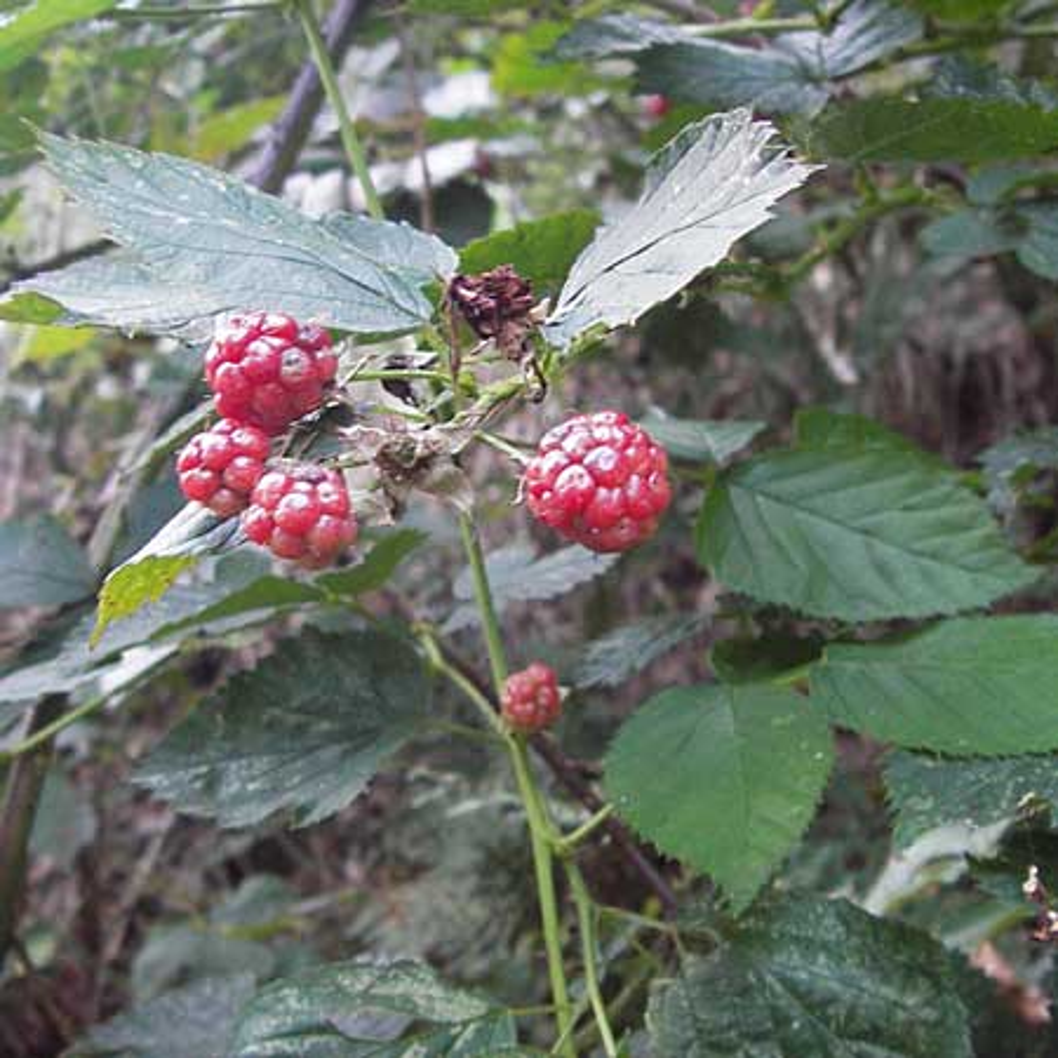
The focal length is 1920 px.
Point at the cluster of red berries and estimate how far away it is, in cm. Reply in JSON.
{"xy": [240, 440], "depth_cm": 21.2}
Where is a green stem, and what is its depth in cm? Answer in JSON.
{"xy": [525, 788], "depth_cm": 27.2}
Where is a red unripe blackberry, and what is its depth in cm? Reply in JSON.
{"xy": [598, 480], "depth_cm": 20.8}
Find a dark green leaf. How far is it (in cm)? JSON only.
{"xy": [238, 248], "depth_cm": 21.7}
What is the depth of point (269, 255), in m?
0.218
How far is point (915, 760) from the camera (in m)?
0.243
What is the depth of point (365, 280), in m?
0.220
